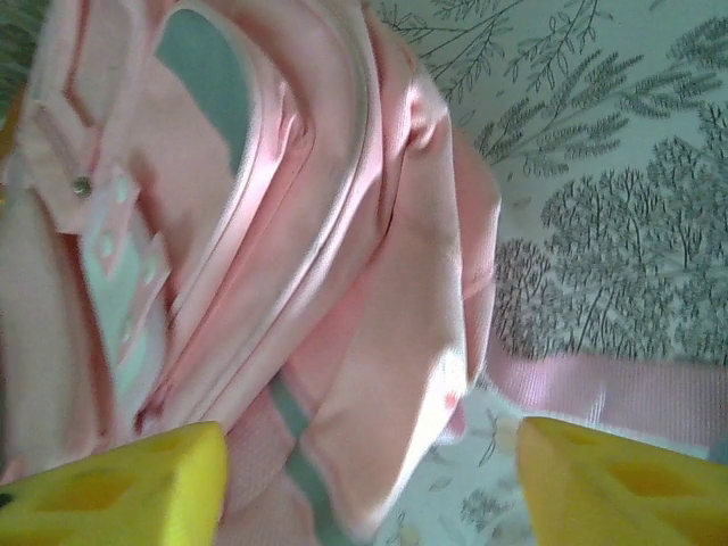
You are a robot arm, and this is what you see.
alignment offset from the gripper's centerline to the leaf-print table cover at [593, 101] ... 8.2 cm to the right, 6.0 cm up
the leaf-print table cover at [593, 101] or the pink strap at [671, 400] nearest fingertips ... The pink strap
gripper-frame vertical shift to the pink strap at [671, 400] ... 2.8 cm down
